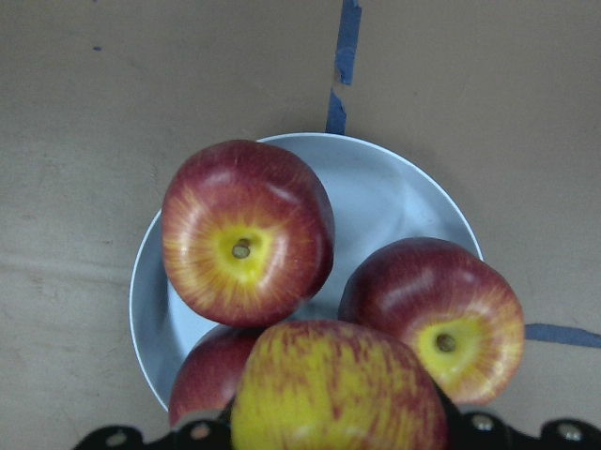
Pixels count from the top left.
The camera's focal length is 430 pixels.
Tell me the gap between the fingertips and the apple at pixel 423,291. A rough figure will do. 0.05 m
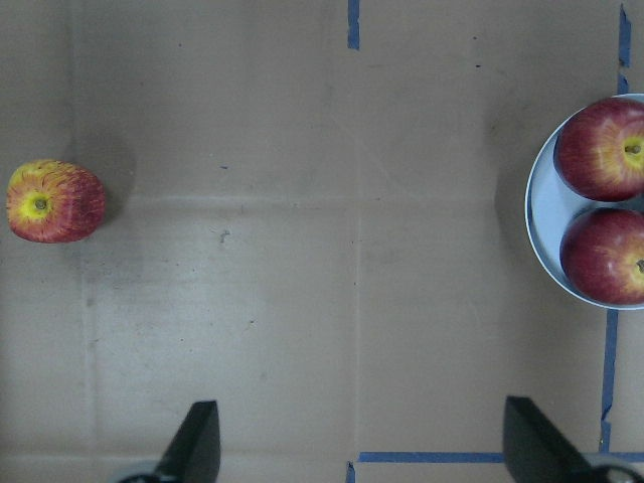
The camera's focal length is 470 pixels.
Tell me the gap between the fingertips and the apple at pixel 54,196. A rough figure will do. 0.31 m
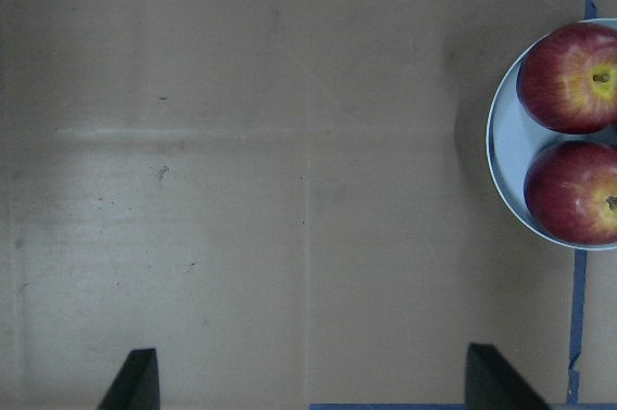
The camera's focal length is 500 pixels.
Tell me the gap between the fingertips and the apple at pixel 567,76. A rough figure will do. 0.29 m
